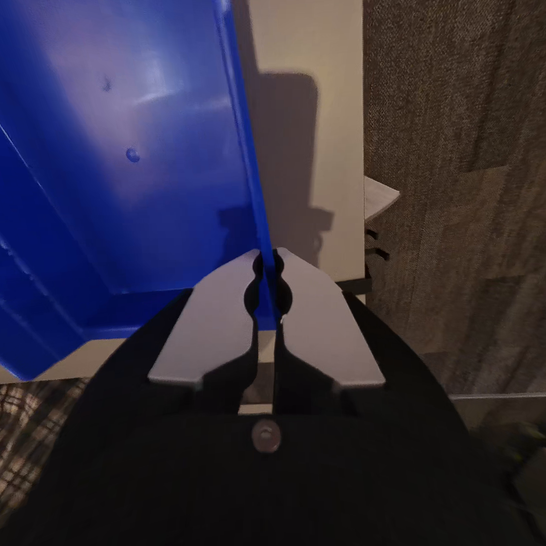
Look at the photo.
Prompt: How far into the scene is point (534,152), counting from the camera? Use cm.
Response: 80.4 cm

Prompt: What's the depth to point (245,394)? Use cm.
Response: 172.7 cm

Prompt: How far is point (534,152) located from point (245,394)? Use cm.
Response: 188.7 cm

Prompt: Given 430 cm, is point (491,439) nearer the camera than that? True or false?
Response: True

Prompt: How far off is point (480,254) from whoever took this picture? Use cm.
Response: 102.9 cm

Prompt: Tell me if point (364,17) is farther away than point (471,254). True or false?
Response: False

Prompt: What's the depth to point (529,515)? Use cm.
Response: 197.3 cm

